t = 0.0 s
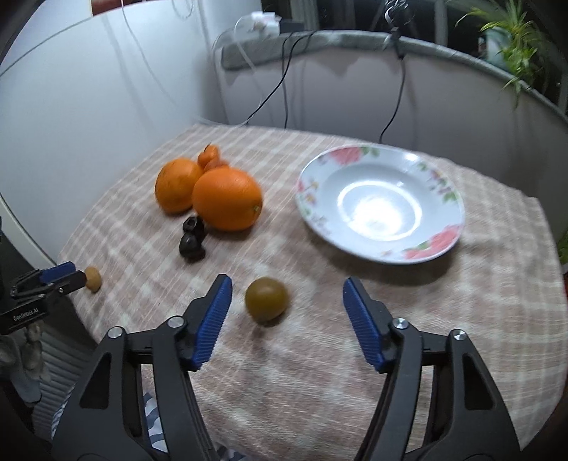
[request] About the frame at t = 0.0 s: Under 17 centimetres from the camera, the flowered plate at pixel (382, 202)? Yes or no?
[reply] No
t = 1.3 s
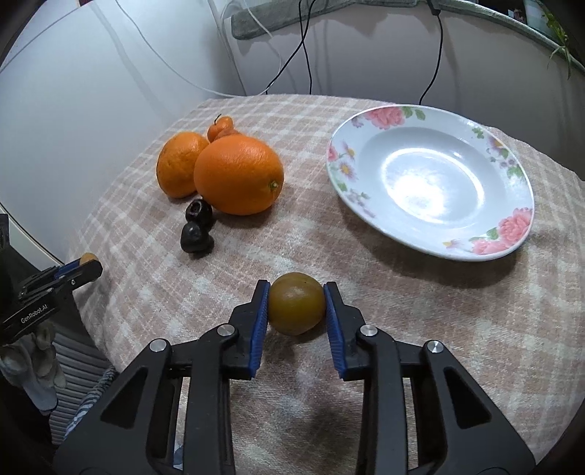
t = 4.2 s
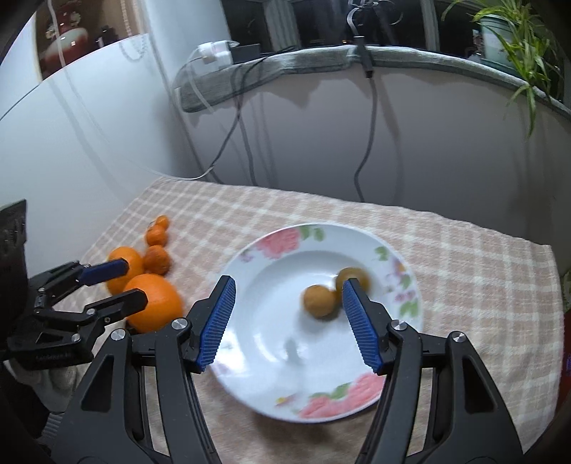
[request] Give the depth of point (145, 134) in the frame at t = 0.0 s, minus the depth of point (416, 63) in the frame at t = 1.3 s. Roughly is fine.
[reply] 11 centimetres
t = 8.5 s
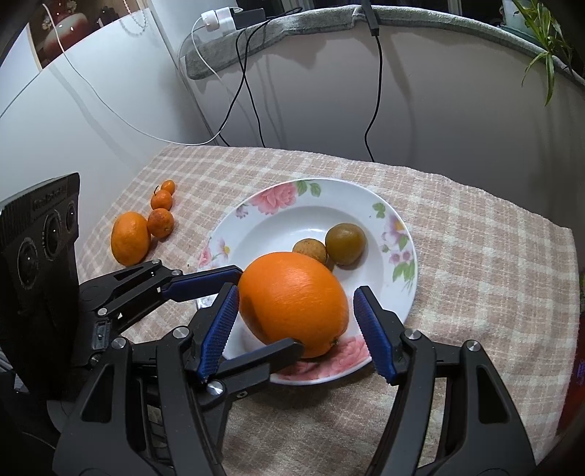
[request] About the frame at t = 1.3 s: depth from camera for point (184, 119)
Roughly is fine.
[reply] 39 centimetres
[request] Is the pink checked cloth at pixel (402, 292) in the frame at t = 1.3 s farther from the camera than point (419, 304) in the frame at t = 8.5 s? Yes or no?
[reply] No
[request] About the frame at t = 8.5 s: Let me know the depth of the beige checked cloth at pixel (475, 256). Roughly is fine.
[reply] 16 centimetres
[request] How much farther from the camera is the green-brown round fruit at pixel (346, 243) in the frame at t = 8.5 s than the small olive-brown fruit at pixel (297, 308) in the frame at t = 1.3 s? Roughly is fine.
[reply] 7 centimetres
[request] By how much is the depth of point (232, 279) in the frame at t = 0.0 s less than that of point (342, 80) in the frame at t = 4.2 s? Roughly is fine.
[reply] 11 centimetres
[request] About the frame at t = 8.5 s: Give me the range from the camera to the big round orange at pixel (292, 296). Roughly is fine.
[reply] 11 centimetres
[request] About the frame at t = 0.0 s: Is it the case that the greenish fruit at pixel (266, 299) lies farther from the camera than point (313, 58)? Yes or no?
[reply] No
